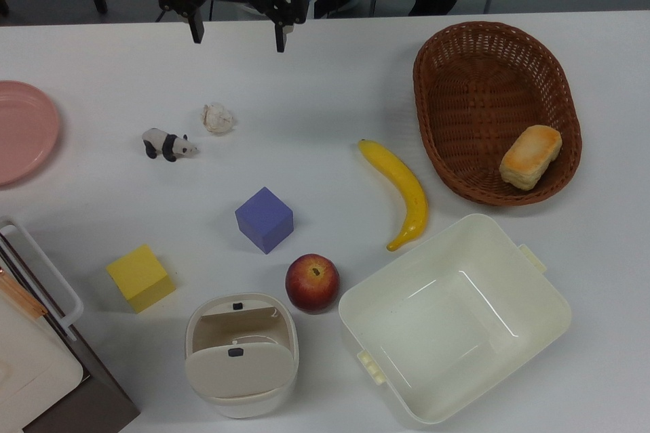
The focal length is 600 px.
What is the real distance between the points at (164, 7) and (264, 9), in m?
0.108
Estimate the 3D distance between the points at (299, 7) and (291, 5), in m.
0.008
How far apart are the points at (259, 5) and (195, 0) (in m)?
0.065
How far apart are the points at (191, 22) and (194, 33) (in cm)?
1.7
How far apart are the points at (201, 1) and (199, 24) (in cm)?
5.5
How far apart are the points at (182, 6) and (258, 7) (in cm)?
8.5
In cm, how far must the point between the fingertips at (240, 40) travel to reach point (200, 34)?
4.4
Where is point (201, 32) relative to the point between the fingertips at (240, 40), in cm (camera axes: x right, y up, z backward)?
-4.3, 0.9, 0.1
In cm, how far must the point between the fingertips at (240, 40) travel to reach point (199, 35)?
4.5
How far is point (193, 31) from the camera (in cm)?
64.8
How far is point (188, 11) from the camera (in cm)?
62.1
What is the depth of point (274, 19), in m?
0.614
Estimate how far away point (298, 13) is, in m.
0.602
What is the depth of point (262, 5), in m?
0.594
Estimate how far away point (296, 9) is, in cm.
59.8
